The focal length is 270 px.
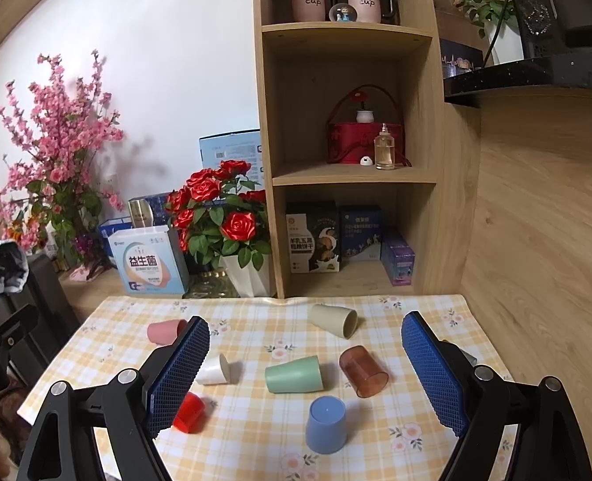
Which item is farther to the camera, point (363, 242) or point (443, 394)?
point (363, 242)

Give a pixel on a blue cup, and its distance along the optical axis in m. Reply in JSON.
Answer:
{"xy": [326, 424], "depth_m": 0.313}

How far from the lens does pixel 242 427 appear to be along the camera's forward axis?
400 millimetres

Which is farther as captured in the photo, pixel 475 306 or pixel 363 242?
pixel 363 242

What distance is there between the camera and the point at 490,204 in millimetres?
536

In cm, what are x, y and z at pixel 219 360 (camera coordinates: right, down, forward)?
(-15.3, 23.6, 48.4)

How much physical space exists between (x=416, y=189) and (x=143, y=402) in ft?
2.660

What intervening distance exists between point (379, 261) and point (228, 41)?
1011mm

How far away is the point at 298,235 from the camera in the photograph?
89.8 centimetres

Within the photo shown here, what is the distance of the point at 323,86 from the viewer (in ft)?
2.701

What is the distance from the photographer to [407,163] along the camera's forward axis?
0.733 metres

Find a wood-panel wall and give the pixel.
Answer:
(550,242)

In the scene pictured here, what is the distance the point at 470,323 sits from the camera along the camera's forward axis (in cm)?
58.9

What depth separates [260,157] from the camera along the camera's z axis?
2.894ft

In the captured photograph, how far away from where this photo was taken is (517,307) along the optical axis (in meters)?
0.425

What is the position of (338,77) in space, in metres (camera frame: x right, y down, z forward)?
(0.140, -0.558, 0.805)

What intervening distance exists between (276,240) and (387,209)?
0.516 meters

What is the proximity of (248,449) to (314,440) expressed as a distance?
4.83 inches

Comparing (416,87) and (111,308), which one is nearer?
(416,87)
